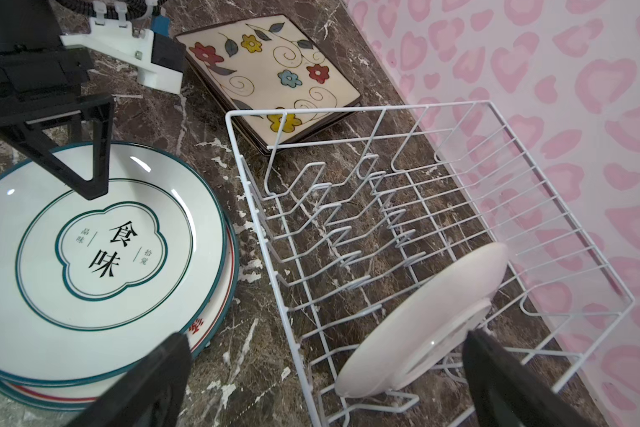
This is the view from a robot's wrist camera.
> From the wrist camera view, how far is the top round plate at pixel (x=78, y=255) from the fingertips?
Approx. 27.9 centimetres.
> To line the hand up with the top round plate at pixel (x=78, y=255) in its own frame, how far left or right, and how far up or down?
22.8 centimetres left; 8.0 centimetres down.
